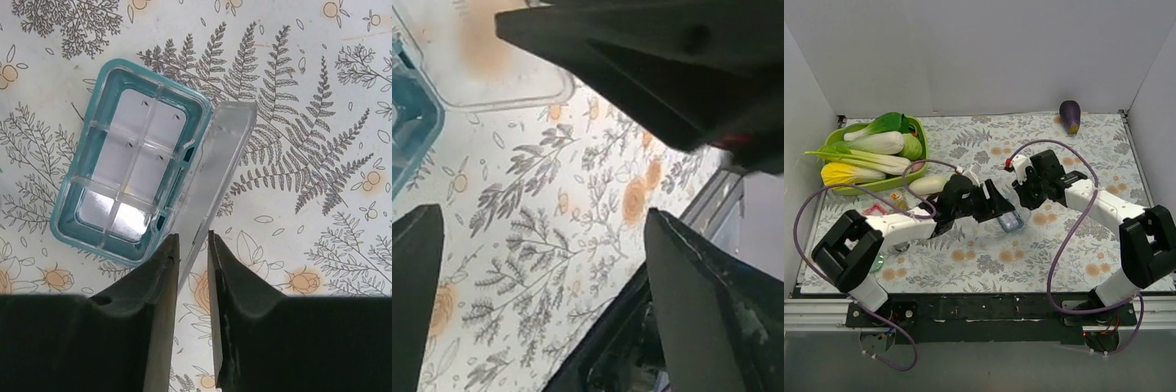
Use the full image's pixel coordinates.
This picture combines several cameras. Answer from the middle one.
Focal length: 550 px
Seen from the camera, of point column 768, row 66 and point column 576, row 43 the further one is point column 576, row 43.
The depth of point column 762, row 180 is 0.71 metres.
Of point column 607, row 302 and point column 488, row 259, the shallower in depth is point column 488, row 259.
